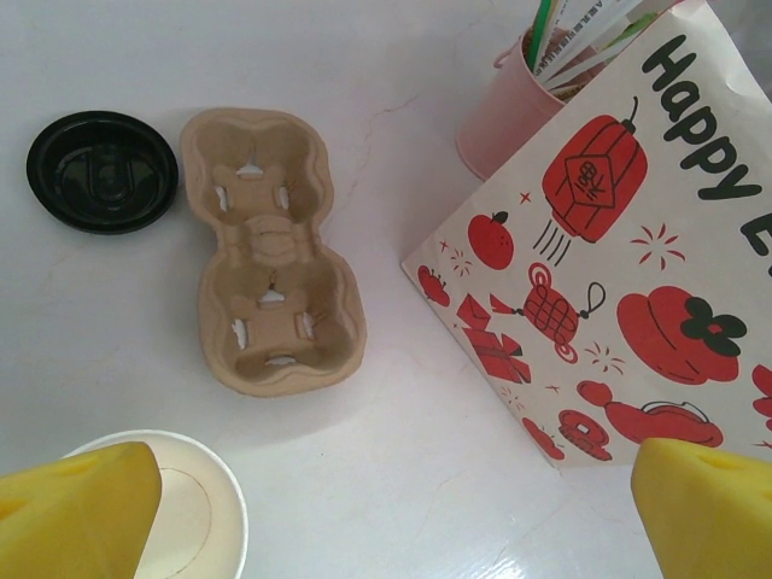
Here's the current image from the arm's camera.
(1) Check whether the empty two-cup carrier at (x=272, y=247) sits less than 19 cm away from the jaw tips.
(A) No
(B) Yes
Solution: A
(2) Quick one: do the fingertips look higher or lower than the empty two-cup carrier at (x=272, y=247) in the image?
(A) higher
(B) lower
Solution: B
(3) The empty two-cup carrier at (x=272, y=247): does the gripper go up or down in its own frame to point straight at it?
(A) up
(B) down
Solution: B
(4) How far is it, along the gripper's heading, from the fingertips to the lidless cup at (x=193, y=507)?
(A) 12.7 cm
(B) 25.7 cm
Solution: A
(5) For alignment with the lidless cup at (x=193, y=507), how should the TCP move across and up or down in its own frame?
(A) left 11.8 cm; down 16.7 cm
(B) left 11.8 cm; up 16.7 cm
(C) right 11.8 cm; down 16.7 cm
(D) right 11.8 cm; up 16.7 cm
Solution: A
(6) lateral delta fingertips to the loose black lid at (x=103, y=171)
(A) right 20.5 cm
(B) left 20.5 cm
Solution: B
